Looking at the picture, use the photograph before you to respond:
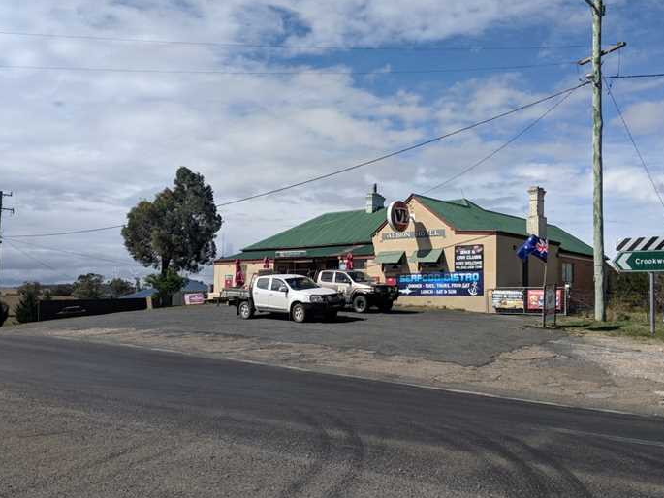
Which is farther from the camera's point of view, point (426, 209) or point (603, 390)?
point (426, 209)

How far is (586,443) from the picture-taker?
7113mm

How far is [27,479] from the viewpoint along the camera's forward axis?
18.6 ft

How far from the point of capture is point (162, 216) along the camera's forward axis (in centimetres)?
6020

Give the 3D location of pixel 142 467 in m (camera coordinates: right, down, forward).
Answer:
(-1.70, 1.97, 6.01)

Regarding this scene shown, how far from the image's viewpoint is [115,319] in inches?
1136

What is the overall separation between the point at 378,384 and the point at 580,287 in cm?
2985

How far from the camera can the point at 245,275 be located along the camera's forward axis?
45.1 metres

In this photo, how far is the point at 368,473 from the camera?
5850 mm

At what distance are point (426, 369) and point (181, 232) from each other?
48534mm

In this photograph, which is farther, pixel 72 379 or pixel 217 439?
pixel 72 379

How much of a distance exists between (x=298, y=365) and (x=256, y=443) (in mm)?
8040

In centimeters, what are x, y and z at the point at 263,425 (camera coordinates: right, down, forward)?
(-81, 208, 781)

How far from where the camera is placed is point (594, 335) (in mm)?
19425

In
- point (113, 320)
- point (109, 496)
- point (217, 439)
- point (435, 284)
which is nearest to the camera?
point (109, 496)

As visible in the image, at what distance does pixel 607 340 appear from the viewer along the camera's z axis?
18364 mm

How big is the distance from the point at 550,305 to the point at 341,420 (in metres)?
16.1

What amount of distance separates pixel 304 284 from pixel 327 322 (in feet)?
6.05

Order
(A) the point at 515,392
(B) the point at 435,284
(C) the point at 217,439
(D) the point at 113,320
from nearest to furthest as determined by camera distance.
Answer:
(C) the point at 217,439
(A) the point at 515,392
(D) the point at 113,320
(B) the point at 435,284

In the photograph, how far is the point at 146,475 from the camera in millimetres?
5778

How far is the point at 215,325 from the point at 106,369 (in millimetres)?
10545

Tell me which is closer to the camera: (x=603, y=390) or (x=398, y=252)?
(x=603, y=390)

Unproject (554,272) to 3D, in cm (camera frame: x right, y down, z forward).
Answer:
(1245, 133, 3653)
